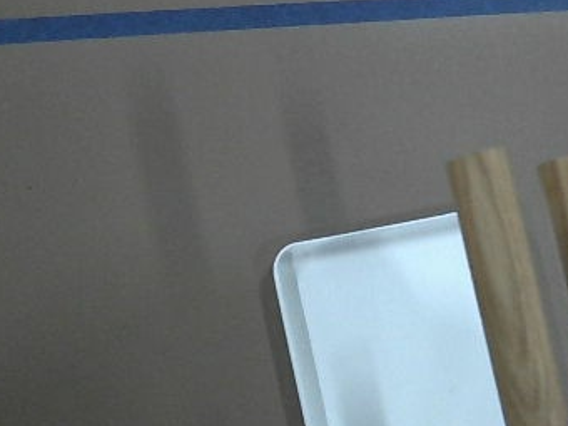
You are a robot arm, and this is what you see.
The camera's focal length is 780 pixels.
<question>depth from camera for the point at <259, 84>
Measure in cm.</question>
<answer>approximately 32.6 centimetres</answer>
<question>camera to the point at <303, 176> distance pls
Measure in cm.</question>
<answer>approximately 32.2 centimetres</answer>
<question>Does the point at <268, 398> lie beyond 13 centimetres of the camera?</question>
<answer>yes</answer>
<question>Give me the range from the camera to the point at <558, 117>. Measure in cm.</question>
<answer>approximately 34.5 centimetres</answer>
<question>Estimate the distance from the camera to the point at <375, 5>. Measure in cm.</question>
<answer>approximately 34.0 centimetres</answer>
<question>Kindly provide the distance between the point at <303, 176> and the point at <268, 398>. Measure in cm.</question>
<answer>approximately 9.1 centimetres</answer>
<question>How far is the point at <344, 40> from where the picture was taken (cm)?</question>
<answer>approximately 33.5 centimetres</answer>
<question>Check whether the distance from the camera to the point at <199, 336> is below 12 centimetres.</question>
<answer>no</answer>
